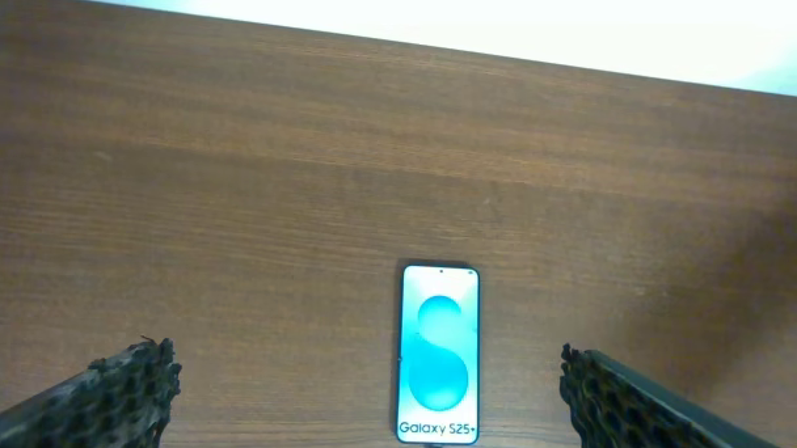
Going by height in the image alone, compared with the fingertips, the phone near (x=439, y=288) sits higher.
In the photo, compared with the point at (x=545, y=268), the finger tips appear lower.
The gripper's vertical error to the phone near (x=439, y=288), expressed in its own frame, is 0.166 m down.
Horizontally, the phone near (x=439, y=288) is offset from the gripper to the right.
